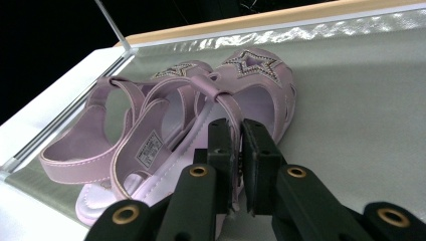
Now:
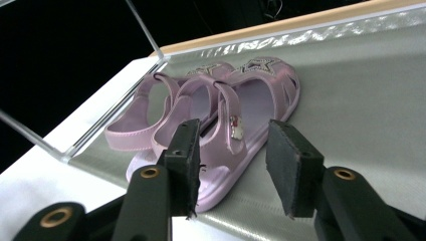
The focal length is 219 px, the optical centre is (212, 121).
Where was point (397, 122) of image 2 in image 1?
[405, 146]
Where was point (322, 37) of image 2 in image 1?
[309, 36]
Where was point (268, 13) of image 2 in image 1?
[244, 3]
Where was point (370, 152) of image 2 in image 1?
[377, 184]
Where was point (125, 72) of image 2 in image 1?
[84, 65]
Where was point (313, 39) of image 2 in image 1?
[300, 38]
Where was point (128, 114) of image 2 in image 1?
[77, 129]
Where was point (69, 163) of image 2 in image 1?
[7, 181]
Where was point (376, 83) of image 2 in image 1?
[376, 96]
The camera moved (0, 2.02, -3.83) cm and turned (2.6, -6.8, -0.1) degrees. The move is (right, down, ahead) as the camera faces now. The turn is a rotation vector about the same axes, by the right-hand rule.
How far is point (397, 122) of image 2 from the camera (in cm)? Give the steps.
Match in image 1: (405, 146)
Lens distortion: small
With the camera's turn undone = (405, 146) rotated by (-2.6, 6.8, 0.1) degrees = (458, 160)
Shift in x = 458 − 397 = 61 px
Pixels from centre = 458 − 212 = 246 px
Depth = (focal length × move right − pixels from centre × move ahead) ÷ shift = (219 × 0 − 246 × (-3.83)) ÷ 61 = (0 − (-942.18)) ÷ 61 = 942.18 ÷ 61 = 15.4 cm
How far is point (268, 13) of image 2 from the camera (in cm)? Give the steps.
Match in image 1: (244, 3)
Lens distortion: small
With the camera's turn undone = (244, 3) rotated by (-2.6, 6.8, 0.1) degrees = (270, 13)
Shift in x = 270 − 268 = 2 px, too small to triangulate
Depth by eye ≈ 134.0 cm
